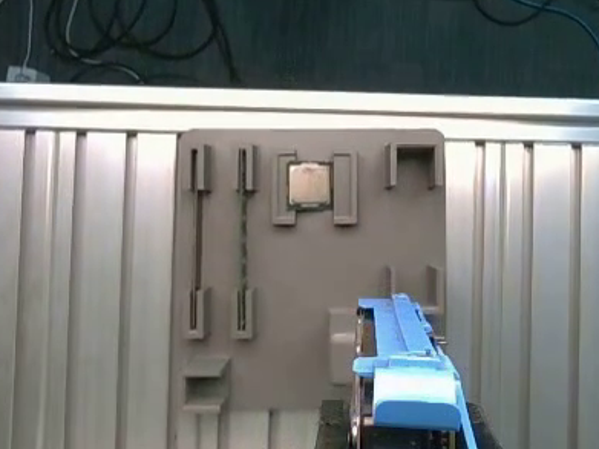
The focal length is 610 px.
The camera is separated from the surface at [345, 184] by 46.6 cm.
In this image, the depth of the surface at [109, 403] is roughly 49.8 cm.
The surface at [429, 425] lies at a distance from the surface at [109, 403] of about 42.7 cm.
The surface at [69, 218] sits 49.9 cm from the camera.
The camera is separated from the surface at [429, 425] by 12.0 cm.
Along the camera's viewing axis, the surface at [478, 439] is 12.5 cm out.
